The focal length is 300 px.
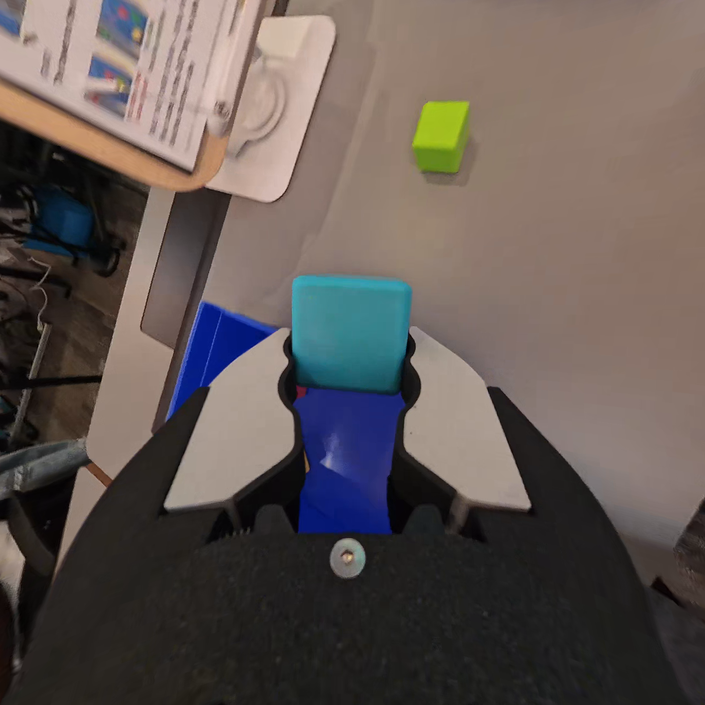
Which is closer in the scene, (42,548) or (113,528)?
(113,528)

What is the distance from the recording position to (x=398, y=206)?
1.071 ft

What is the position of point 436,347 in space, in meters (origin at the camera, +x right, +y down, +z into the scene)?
(0.032, -0.002, 0.111)

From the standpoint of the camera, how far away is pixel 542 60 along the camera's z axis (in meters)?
0.274

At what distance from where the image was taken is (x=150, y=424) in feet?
1.593

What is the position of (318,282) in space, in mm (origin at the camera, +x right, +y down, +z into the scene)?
(-12, -24, 101)

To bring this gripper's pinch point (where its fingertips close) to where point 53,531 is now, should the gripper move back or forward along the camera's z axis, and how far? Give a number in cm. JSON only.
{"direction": "forward", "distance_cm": 60.7}

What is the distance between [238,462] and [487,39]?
0.434 meters

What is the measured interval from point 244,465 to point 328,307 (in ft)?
0.184

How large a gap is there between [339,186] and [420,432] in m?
0.356

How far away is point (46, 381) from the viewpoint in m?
0.994

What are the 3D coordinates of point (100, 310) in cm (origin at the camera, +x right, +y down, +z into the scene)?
(-147.9, -24.7, 173.7)

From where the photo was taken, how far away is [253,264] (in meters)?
0.404

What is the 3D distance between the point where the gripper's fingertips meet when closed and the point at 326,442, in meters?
0.246

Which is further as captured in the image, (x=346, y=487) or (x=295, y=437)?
(x=346, y=487)

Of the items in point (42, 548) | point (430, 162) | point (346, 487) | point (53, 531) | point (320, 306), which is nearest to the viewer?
point (320, 306)

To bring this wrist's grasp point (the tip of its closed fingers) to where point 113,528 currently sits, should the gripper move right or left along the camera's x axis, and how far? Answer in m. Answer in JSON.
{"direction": "left", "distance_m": 0.044}

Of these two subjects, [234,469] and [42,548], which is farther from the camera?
[42,548]

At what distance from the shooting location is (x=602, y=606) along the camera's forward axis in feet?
0.154

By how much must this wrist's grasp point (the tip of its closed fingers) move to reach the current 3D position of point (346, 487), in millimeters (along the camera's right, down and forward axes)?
(-5, 168, 203)

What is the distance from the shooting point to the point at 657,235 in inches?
9.52

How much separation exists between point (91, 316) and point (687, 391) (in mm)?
2408

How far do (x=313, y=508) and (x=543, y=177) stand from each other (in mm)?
427

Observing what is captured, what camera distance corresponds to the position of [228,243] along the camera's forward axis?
42.2cm

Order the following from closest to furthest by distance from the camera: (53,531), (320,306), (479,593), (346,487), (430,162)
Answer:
(479,593), (320,306), (430,162), (346,487), (53,531)

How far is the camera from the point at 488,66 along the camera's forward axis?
0.292m

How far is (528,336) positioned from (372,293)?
0.782 ft
